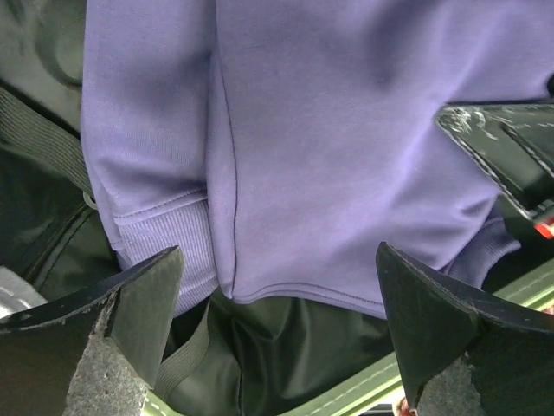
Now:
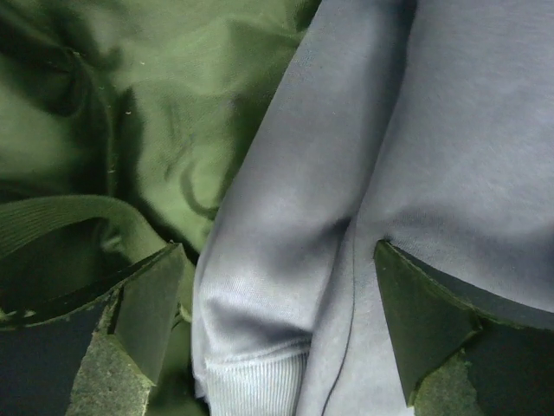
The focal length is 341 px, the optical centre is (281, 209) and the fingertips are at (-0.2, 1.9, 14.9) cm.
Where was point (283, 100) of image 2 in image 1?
out of view
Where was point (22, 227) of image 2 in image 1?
out of view
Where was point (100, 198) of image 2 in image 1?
out of view
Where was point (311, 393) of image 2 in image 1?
[219, 224]
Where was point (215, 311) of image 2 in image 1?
[110, 169]
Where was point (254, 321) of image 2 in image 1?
[151, 174]
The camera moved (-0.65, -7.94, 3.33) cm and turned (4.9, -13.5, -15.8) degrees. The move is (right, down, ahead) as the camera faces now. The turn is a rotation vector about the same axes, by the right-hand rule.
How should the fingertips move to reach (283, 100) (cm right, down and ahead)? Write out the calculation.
In image 1: out of view, so can't triangulate
Estimated depth: about 13.6 cm
Right of the camera = (x - centre x) * depth / focal length = (283 - 281) * 13.6 / 341 = 0.1 cm
Down from the camera = (y - centre y) * depth / focal length = (100 - 209) * 13.6 / 341 = -4.3 cm
From the fingertips = (right, down, depth) - fingertips = (0.1, -4.3, 13.6) - (-0.2, 1.9, 14.9) = (0.3, -6.2, -1.3) cm
Between the fingers? no
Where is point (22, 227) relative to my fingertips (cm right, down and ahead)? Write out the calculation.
In image 1: out of view, so can't triangulate
Estimated depth: about 13.7 cm
Right of the camera: about -10.6 cm
Down from the camera: about 0.7 cm
From the fingertips = (right, down, depth) - fingertips = (-10.6, 0.7, 13.7) - (-0.2, 1.9, 14.9) = (-10.4, -1.2, -1.2) cm
Between the fingers? no
